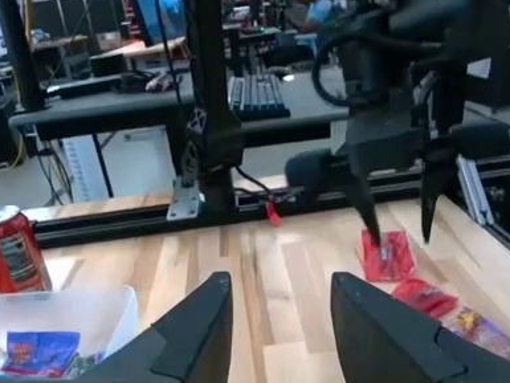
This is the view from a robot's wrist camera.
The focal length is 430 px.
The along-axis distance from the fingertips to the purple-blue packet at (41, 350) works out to 25.8 cm.
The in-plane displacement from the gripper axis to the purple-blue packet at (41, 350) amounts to 21.3 cm to the left and 21.8 cm down.
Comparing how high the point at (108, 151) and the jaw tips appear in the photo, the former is higher.
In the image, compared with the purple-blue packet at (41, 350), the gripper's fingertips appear higher.
